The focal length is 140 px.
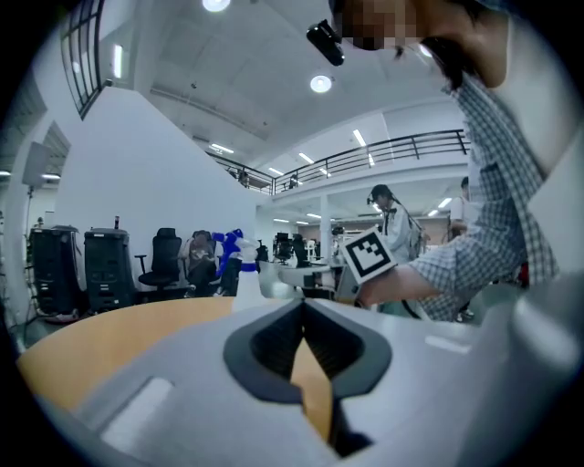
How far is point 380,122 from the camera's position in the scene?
2839 mm

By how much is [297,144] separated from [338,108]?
1.606 meters

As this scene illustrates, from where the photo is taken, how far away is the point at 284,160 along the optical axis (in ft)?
16.568

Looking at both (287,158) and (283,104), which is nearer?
(283,104)

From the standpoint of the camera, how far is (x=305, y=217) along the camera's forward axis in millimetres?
4859

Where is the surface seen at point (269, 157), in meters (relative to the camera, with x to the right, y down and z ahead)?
(-0.912, -2.688, 4.572)

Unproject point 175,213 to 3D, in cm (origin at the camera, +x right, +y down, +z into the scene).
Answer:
(-173.6, -25.8, 162.8)

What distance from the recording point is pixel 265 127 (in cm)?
389.3

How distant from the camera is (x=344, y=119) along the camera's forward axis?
2.843m

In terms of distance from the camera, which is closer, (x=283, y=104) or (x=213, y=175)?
(x=213, y=175)

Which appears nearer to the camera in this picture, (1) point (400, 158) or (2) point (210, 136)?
(1) point (400, 158)

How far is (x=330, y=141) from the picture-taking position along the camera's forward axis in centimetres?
394.0

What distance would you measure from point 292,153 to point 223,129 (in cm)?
261.0

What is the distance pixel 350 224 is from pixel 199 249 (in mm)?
4396

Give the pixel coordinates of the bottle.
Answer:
[244,276]

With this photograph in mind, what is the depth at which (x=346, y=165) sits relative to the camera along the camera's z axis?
3.336 meters

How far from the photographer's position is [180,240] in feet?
5.299

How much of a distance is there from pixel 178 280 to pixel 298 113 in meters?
4.863
